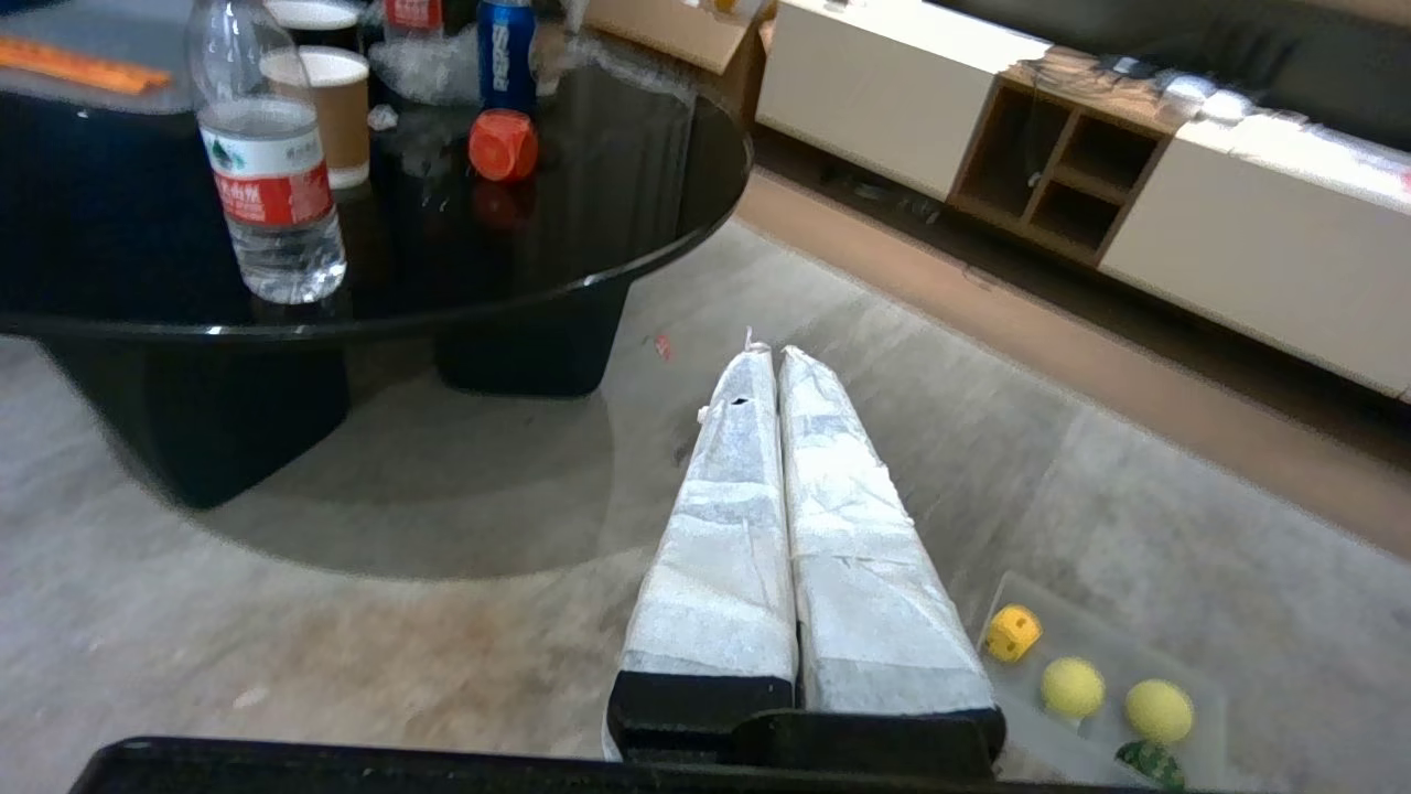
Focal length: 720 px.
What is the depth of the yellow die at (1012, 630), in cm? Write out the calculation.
True size ≈ 7.1 cm
Edge pixels: (991, 654), (1030, 612)
Apparent size = sqrt((1030 - 991)^2 + (654 - 612)^2) = 57 px
Depth = focal length * true size / apparent size = 720 * 7.1 / 57 = 89.7 cm
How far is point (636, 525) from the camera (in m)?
0.963
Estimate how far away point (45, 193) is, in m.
0.551
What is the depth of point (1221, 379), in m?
1.527
